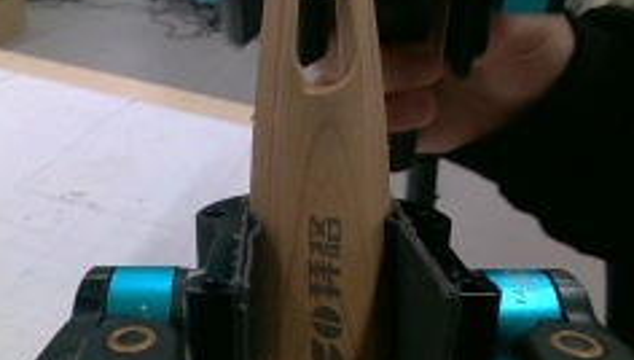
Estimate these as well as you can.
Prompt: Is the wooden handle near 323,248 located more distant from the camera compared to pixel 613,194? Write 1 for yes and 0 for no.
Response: 0

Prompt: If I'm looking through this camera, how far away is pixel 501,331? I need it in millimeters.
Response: 76 mm

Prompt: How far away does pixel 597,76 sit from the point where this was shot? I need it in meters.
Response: 0.27 m

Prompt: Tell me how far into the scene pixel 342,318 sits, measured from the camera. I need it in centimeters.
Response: 8 cm

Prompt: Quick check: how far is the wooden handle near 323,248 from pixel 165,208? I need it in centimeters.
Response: 32 cm

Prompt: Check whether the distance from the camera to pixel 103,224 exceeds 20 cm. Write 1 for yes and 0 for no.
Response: 1

